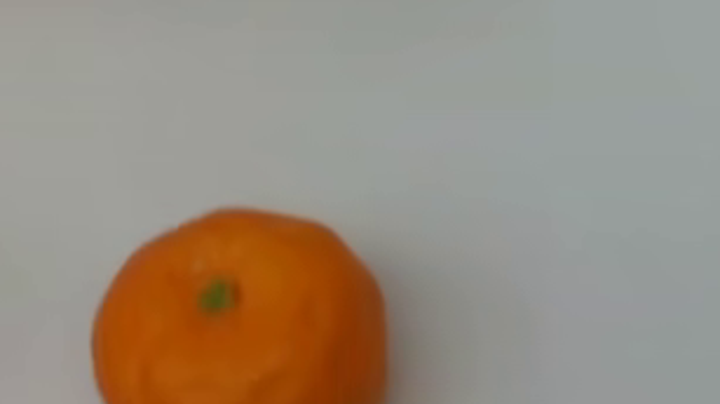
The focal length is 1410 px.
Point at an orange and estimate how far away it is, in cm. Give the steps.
Position in the image: (240, 348)
Opposite edges: (92, 351), (385, 351)
Apparent size = 385 − 92 = 293 px
True size ≈ 7.2 cm
Depth = focal length × true size ÷ apparent size = 1410 × 7.2 ÷ 293 = 34.6 cm
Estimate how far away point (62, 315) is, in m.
0.406
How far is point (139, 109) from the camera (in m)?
0.446
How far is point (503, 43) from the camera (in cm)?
45.6
